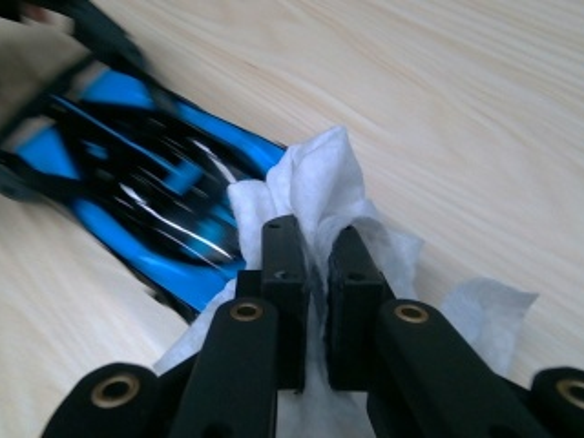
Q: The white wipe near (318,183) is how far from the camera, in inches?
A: 3.4 inches.
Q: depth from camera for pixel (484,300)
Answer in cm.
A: 9.9 centimeters.
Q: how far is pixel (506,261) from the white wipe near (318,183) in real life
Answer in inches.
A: 3.2 inches.
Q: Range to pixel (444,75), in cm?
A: 17.5 centimeters.
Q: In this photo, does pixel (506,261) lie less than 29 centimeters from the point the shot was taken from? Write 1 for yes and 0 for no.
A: 1
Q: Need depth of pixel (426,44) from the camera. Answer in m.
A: 0.185 meters.
